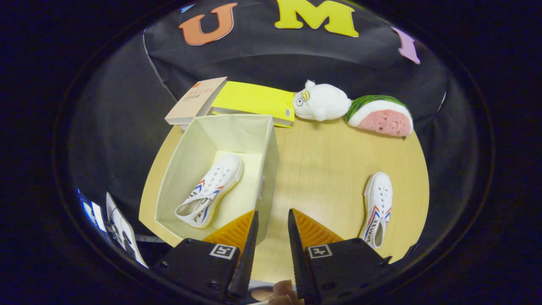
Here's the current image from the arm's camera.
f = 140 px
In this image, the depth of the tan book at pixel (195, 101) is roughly 382 mm.
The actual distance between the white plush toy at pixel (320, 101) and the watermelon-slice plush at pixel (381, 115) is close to 217 mm.
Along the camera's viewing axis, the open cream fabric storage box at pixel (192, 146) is 283 mm out.
